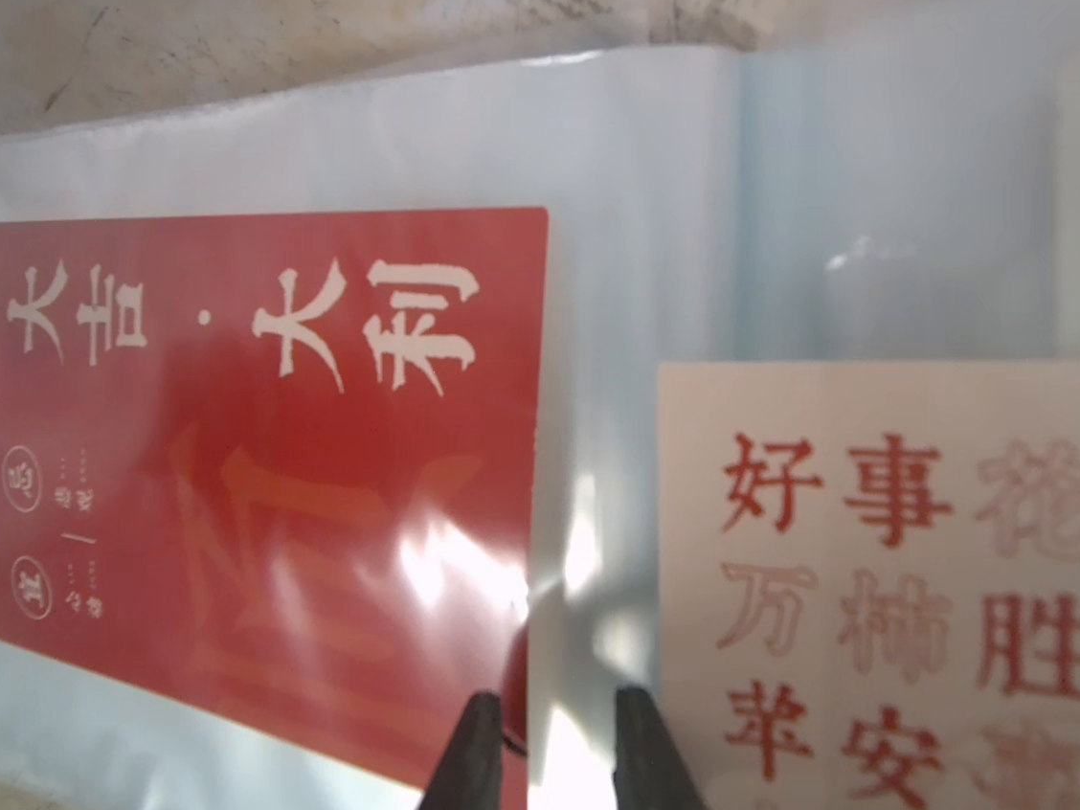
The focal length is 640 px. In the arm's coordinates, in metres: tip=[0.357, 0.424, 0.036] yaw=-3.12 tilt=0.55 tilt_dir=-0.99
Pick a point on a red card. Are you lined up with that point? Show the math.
Red card: at (255, 422)
Spot straight below the gripper: (582, 697)
Offset right in the image ≈ -0.063 m
Offset up in the image ≈ 0.041 m
Image right, in the arm's axes = (cos(yaw), sin(yaw)) = (cos(-3.12), sin(-3.12)) = (-1.000, -0.022)
Image up, in the arm's axes = (-sin(yaw), cos(yaw)) = (0.022, -1.000)
Move = offset right × image right + offset up × image up = -0.063 × (-1.000, -0.022) + 0.041 × (0.022, -1.000) = (0.064, -0.040) m
Goal = tip + move = (0.357, 0.424) + (0.064, -0.040) = (0.421, 0.384) m
Length of the move = √(0.064² + (-0.040)²) = 0.075 m
Lined up (within 0.02 m)? 0.075 ≥ 0.02, so no
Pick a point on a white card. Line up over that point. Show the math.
White card: at (1078, 669)
Spot straight below the gripper: (582, 697)
Offset right in the image ≈ 0.062 m
Offset up in the image ≈ 0.021 m
Image right, in the arm's axes = (cos(yaw), sin(yaw)) = (cos(-3.12), sin(-3.12)) = (-1.000, -0.022)
Image up, in the arm's axes = (-sin(yaw), cos(yaw)) = (0.022, -1.000)
Move = offset right × image right + offset up × image up = 0.062 × (-1.000, -0.022) + 0.021 × (0.022, -1.000) = (-0.062, -0.022) m
Goal = tip + move = (0.357, 0.424) + (-0.062, -0.022) = (0.295, 0.402) m
Length of the move = √((-0.062)² + (-0.022)²) = 0.066 m
Lined up before the move (within 0.02 m)? 0.066 ≥ 0.02, so no
